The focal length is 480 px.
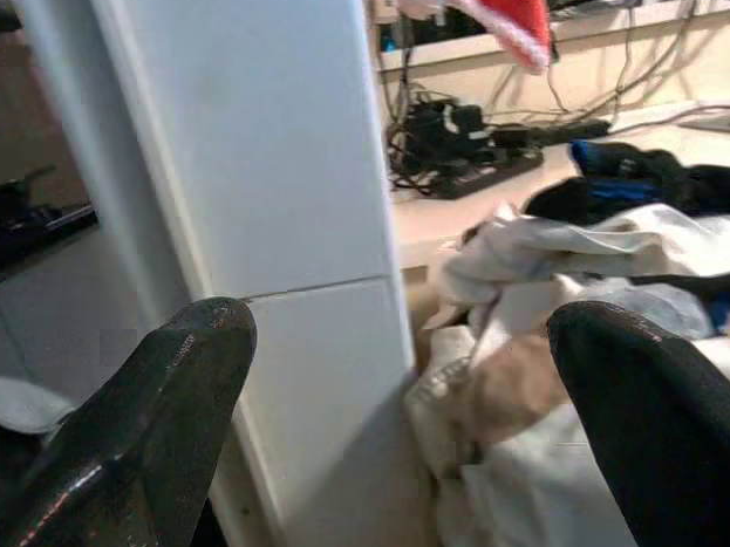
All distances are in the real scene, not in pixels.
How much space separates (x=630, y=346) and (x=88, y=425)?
80mm

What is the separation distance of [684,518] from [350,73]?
0.276m

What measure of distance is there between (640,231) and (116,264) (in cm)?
34.1

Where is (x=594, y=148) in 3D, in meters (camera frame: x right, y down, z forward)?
(0.157, -0.086, 0.321)

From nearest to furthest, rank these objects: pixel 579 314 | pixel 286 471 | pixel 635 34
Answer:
pixel 579 314 < pixel 286 471 < pixel 635 34

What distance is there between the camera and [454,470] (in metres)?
0.287

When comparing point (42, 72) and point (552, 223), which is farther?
point (552, 223)

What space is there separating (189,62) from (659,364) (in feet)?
0.948

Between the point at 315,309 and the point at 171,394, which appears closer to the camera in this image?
the point at 171,394

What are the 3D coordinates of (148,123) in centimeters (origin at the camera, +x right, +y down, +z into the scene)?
(-12.9, -8.9, 28.1)

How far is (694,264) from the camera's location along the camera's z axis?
11.69 inches

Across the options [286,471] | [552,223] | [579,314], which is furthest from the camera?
[286,471]

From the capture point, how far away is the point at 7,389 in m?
0.270

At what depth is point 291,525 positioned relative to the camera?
0.415m

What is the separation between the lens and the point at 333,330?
349 mm

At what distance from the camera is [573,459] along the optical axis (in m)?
0.217

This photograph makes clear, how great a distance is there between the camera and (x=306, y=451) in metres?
0.387

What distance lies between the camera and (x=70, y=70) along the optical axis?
10.39 inches

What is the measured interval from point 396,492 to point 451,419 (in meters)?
0.154

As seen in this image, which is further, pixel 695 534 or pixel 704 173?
pixel 704 173

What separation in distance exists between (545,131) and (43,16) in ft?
2.916

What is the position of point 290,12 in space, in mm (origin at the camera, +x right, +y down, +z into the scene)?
(-43, -151, 272)

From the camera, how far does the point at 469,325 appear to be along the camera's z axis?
1.228ft
